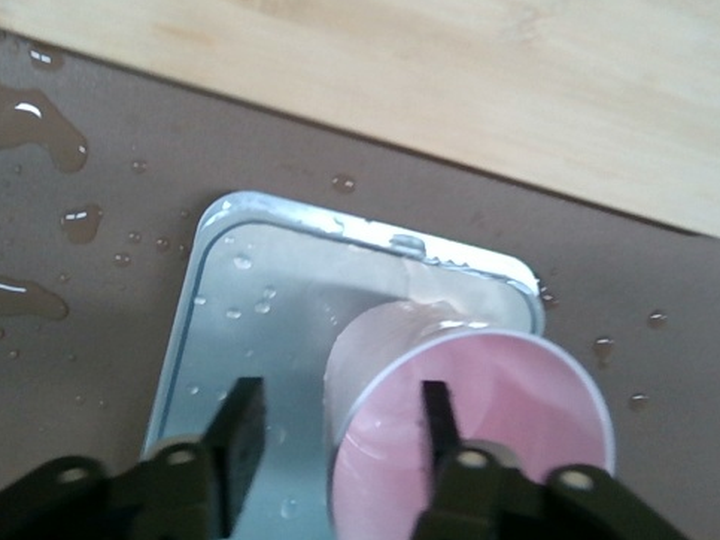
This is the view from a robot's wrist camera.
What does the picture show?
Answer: A gripper's view of a pink cup on a wet, light blue-grey tray or lid, near a pale wooden surface.
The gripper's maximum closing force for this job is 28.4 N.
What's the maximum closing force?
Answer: The maximum closing force is 28.4 N.
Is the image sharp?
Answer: No, it's somewhat soft and blurry.
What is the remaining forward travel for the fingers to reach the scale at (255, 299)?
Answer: Close to 51 mm.
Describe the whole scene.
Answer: A pink cup with a pale outside rests on a light blue-grey rectangular tray or lid, on a brownish-grey surface dotted with water drops. A light wooden board or surface runs across the top. Two dark gripper fingers reach in from the bottom edge.
